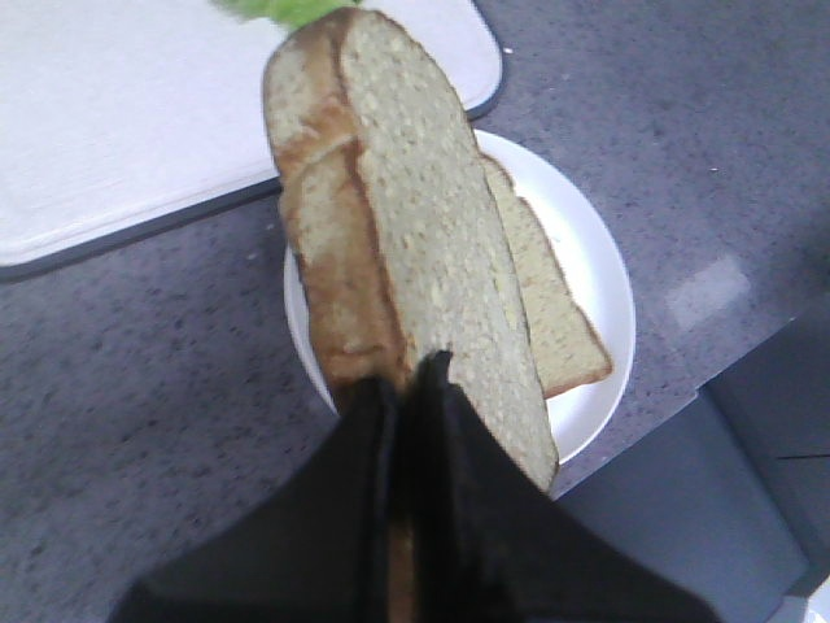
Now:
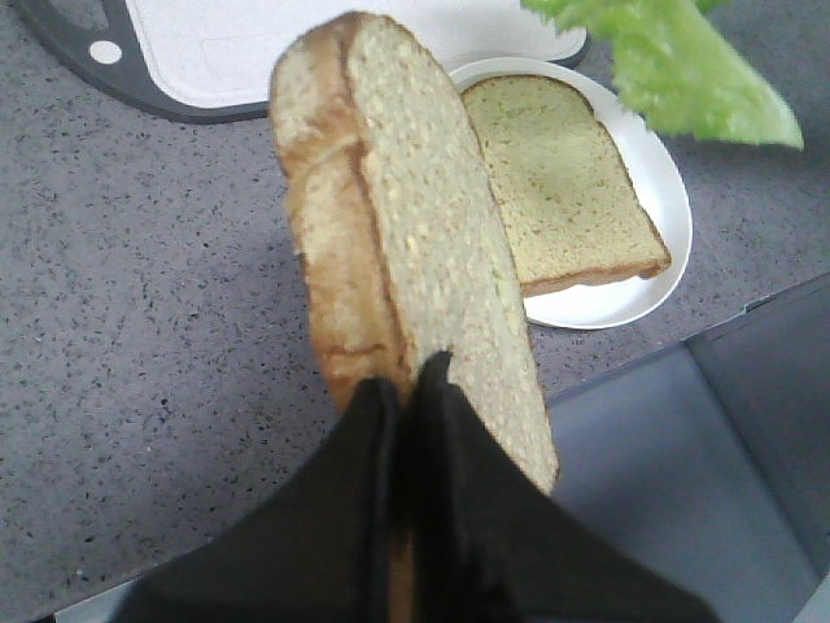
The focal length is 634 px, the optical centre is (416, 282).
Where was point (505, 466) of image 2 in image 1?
on the gripper
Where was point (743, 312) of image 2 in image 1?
[695, 395]
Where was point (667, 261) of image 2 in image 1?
[607, 370]
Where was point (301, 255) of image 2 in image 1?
moved
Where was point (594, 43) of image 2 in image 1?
[514, 73]
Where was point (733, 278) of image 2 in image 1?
[682, 355]
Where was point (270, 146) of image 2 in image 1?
[113, 301]
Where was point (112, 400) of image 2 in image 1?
out of view
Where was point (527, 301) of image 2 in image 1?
hidden
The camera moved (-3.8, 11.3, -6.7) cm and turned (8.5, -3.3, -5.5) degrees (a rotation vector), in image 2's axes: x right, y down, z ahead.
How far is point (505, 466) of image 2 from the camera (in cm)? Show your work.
Same point in image 1: it moves with the camera, so can't triangulate
Depth by eye ~ 8.7 cm
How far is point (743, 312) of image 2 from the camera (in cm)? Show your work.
Same point in image 1: (695, 395)
Lens distortion: small
With the camera's turn undone = (695, 395) rotated by (-8.5, 3.3, 5.5) degrees = (735, 531)
Disparity in y = 531 - 312 = 219 px
Pixels from centre = 531 - 282 = 249 px
Depth = (focal length * move down - pixels from centre * move ahead) / disparity = (634 * 11.3 - 249 * (-6.7)) / 219 = (7164.2 - (-1668.3)) / 219 = 8832.5 / 219 = 40.3 cm
